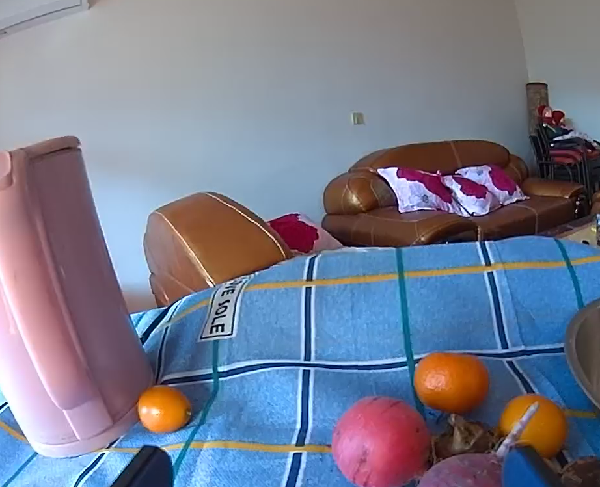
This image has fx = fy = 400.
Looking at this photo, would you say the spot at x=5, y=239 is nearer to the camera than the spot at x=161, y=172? yes
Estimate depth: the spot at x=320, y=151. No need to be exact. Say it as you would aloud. two hundred seventy-three centimetres
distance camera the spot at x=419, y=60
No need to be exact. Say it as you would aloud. three hundred six centimetres
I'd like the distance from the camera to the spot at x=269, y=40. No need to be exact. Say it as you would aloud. two hundred forty-six centimetres
